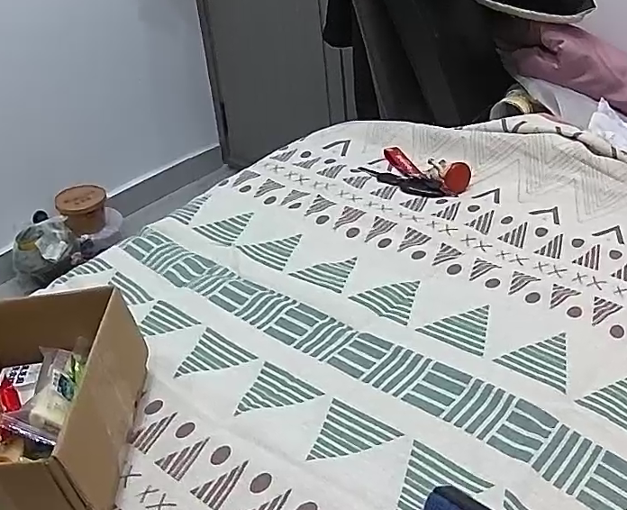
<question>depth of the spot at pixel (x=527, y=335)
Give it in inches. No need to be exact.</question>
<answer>23in</answer>
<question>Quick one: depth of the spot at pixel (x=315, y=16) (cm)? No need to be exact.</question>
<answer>169cm</answer>
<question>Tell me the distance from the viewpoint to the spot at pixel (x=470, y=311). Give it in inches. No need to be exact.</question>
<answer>25in</answer>
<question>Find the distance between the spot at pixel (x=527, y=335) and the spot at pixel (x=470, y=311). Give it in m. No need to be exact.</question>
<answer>0.07m</answer>
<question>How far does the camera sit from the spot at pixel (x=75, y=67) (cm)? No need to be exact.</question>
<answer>168cm</answer>
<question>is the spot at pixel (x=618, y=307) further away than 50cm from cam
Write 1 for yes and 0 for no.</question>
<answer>1</answer>
